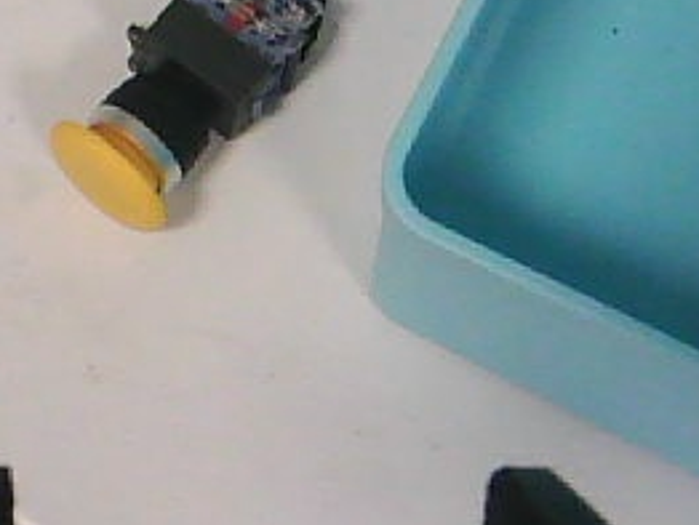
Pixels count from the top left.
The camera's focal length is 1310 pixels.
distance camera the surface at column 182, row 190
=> 14.3in from the camera.
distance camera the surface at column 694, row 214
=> 14.7in from the camera.
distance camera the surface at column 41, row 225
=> 14.0in from the camera.
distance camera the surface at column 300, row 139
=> 14.6in from the camera.
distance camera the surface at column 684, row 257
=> 14.5in from the camera.
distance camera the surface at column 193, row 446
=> 13.6in from the camera.
